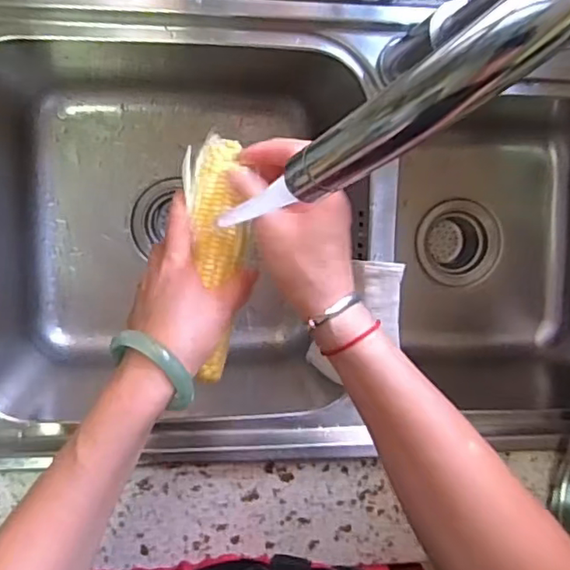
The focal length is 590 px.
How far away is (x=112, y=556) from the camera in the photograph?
531 mm

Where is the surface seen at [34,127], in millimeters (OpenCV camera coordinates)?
(-276, -174, 628)

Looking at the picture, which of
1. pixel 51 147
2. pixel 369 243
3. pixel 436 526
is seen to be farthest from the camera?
pixel 51 147

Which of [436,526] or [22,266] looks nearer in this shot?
[436,526]

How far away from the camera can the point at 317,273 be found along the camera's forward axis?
38.3cm

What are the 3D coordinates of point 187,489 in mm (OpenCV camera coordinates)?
(-88, 182, 536)

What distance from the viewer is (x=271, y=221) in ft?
1.276

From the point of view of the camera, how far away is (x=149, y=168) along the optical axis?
2.240 feet

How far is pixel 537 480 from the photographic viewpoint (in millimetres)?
586

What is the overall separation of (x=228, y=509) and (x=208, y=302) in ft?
0.772

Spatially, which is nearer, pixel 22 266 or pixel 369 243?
pixel 369 243

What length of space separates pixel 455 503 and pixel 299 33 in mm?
379

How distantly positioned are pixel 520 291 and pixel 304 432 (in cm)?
41.0

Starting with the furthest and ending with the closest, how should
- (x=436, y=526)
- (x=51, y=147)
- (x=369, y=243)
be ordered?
1. (x=51, y=147)
2. (x=369, y=243)
3. (x=436, y=526)

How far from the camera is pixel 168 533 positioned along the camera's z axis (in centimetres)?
53.9

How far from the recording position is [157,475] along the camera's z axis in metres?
0.530

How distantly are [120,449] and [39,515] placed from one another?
5.5cm

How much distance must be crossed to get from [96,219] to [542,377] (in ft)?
1.918

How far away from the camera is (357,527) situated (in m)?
0.570

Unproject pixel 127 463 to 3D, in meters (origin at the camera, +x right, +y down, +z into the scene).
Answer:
(-0.098, 0.110, 0.368)

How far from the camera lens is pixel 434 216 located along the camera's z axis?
74.7 centimetres

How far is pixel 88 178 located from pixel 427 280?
43.0 cm

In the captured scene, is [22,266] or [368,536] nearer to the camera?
[368,536]
